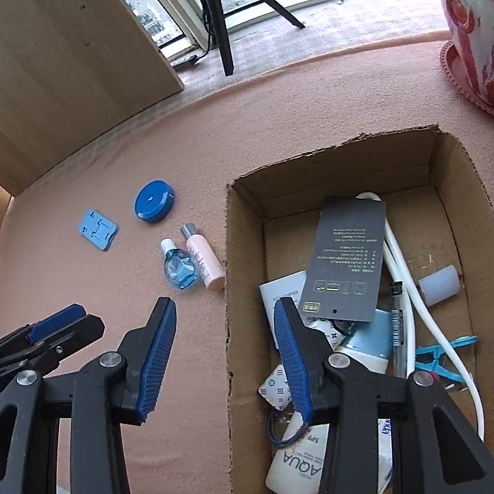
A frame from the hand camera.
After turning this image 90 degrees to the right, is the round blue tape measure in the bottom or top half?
top
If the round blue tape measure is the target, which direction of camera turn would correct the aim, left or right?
left
